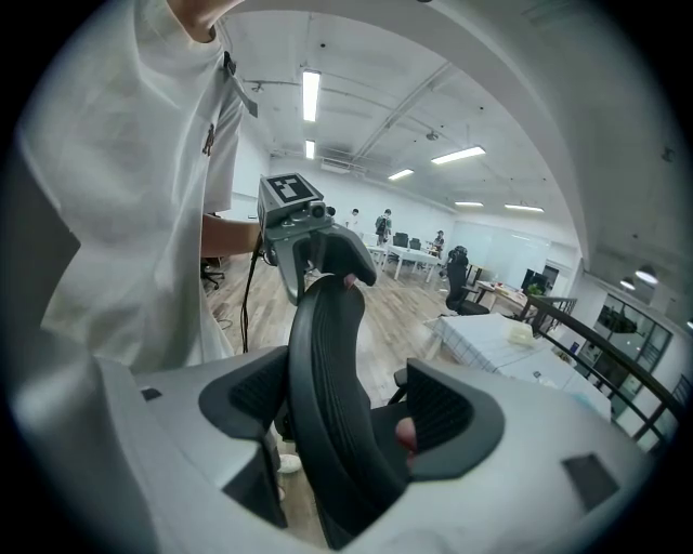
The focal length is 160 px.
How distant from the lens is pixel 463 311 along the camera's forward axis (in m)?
2.059

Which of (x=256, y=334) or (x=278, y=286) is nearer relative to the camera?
(x=256, y=334)

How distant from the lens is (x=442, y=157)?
265.0cm

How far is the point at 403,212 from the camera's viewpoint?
6.387 meters

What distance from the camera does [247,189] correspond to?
12.915 ft

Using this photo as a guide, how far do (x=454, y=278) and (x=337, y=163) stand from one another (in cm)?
532.4

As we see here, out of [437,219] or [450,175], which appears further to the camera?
[437,219]

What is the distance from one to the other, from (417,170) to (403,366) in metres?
6.721

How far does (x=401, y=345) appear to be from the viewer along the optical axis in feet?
6.108

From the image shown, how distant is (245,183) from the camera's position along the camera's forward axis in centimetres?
369.7

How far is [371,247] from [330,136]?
3576 mm

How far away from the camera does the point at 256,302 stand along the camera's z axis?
210.6cm

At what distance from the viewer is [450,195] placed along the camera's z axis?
20.780ft

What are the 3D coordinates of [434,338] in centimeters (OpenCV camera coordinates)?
(125.9, 94.8, 208.6)

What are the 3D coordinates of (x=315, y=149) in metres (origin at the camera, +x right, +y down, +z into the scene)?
(-1.105, -4.288, 4.842)

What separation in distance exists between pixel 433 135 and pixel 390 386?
364.2cm

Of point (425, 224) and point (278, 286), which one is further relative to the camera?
point (425, 224)

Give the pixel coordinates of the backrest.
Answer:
[324, 368]
